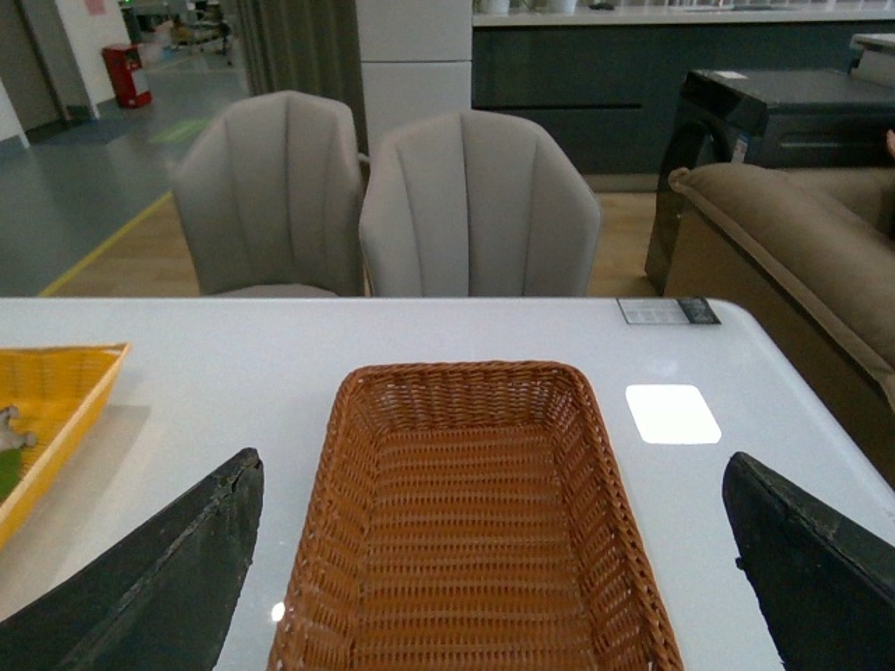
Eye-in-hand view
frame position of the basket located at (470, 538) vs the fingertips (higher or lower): Lower.
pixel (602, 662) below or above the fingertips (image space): Below.
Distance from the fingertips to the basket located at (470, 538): 39.4 cm.
